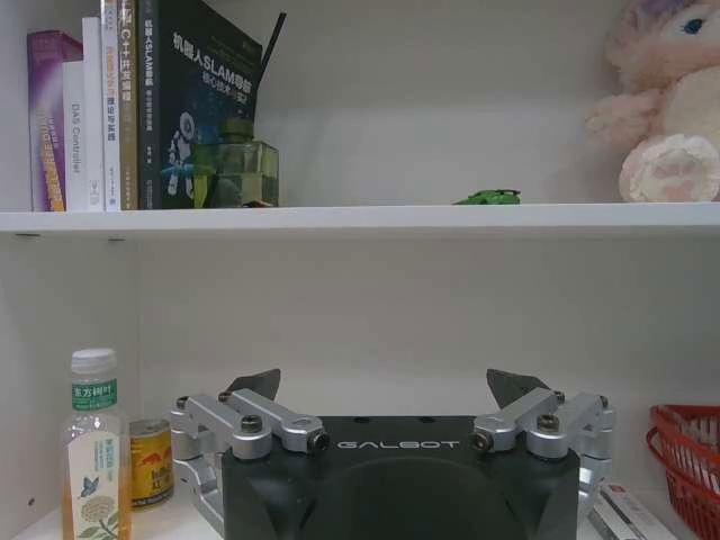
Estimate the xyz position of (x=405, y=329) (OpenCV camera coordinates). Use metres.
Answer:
(0.065, 0.074, 0.611)

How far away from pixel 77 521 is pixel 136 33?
0.491 meters

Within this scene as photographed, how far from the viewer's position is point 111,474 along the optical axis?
1.459 ft

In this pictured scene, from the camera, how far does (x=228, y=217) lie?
0.393 metres

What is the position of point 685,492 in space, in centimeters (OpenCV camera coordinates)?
(35.4, 23.4, 47.5)

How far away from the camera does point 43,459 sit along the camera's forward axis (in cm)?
50.8

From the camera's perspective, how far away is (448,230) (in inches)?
16.17

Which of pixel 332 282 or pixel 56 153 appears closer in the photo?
pixel 56 153

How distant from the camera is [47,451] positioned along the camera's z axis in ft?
1.684

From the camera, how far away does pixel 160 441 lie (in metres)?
0.541

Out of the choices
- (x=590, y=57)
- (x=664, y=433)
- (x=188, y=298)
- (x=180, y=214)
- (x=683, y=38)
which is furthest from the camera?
(x=188, y=298)

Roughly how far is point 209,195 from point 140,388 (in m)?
0.347

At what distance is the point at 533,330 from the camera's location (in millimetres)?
587

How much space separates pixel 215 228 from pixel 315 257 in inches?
9.18

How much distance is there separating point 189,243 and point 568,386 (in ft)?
1.852

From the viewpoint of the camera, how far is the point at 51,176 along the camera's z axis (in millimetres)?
486

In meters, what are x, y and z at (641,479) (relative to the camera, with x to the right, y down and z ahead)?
(0.368, 0.265, 0.570)

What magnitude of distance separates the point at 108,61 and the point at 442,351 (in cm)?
51.7

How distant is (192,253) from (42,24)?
12.38 inches

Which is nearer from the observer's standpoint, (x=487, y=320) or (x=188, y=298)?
(x=487, y=320)

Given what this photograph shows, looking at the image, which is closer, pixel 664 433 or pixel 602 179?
pixel 664 433

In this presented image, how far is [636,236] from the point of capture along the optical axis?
1.641ft

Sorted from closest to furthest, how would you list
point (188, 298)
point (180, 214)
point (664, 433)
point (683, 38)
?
point (180, 214) → point (683, 38) → point (664, 433) → point (188, 298)
